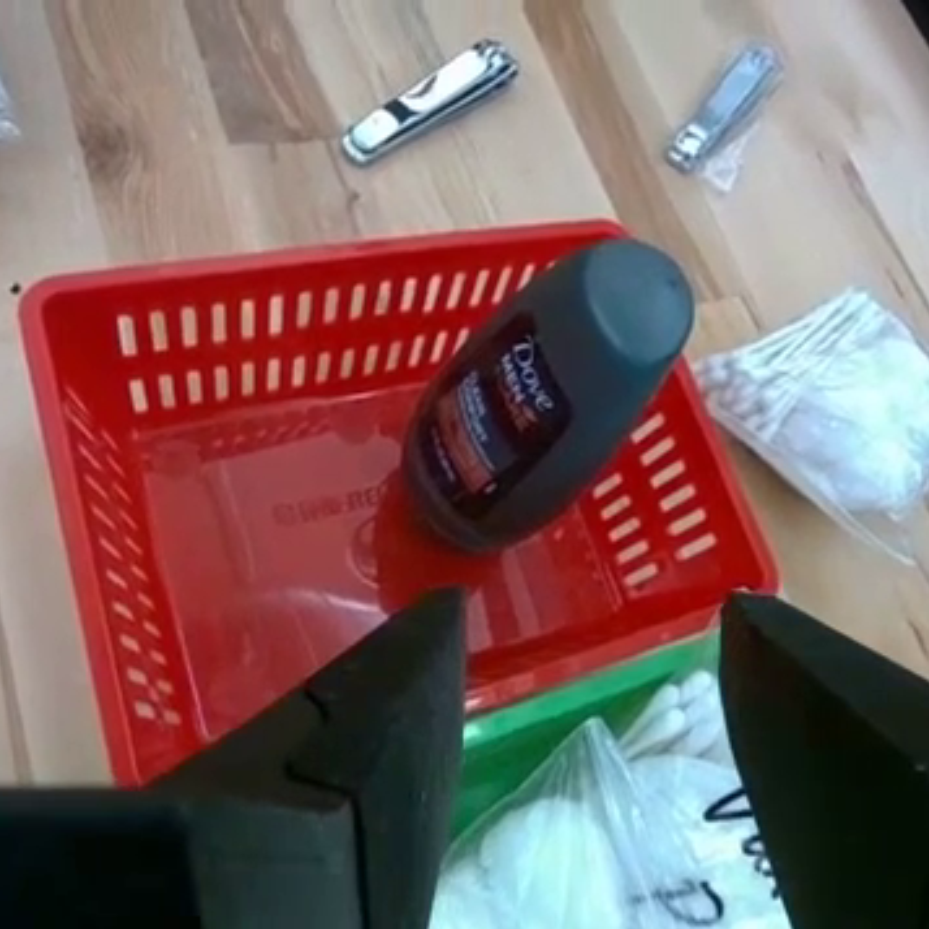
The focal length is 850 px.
**Question:** In this photo, would you say the red basket at (232, 373) is down or up from the green tray at (508, 740)?
A) up
B) down
**Answer:** A

**Question:** hey, in this photo is the red basket at (232, 373) on the left or right side of the green tray at (508, 740)?
A) right
B) left
**Answer:** B

**Question:** Which is it in the photo: is the green tray at (508, 740) up or down from the dark bottle?
A) up
B) down
**Answer:** B

**Question:** The red basket at (232, 373): which way does the dark bottle have to move to get there, right or left?
A) right
B) left
**Answer:** B

**Question:** Can you tell me if the dark bottle is narrow enough for a gripper that opens to 0.05 m?
A) No
B) Yes
**Answer:** B

